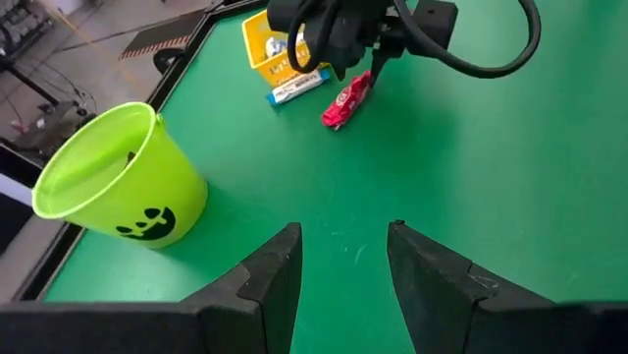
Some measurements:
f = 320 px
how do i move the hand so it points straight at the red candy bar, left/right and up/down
Right by 3.1 cm, then up by 1.9 cm
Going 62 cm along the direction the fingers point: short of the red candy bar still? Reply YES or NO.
NO
